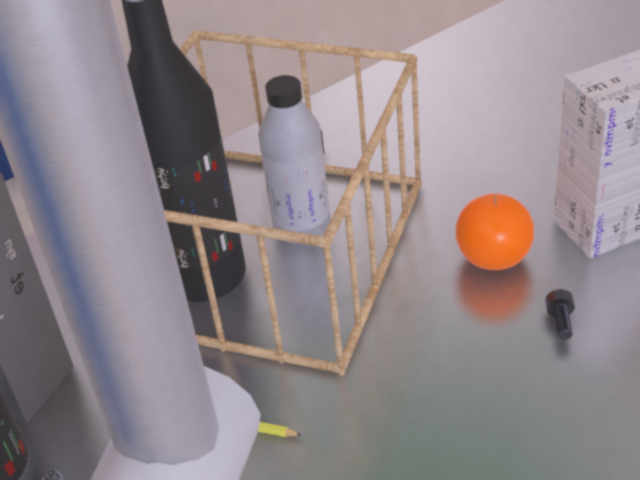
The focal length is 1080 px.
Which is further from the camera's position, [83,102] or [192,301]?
[192,301]

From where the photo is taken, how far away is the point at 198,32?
0.99 meters

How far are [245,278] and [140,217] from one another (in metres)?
0.47

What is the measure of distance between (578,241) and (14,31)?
64.0 centimetres

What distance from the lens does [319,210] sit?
3.187 feet

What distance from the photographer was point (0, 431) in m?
0.78

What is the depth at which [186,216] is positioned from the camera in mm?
802

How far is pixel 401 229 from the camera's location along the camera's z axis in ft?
3.21

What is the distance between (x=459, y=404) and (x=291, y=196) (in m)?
0.24

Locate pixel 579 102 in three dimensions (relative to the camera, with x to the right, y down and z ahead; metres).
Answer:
(0.207, -0.110, 0.864)

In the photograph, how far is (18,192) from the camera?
245.5cm

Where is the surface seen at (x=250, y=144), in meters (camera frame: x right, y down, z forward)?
(-0.071, -0.097, 1.103)

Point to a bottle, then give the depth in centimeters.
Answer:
(293, 160), 92.3 centimeters

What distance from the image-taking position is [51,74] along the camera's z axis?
42.6 centimetres

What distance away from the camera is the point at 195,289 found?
93.4 cm

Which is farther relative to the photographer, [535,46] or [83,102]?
[535,46]

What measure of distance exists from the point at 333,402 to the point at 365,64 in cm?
194.4
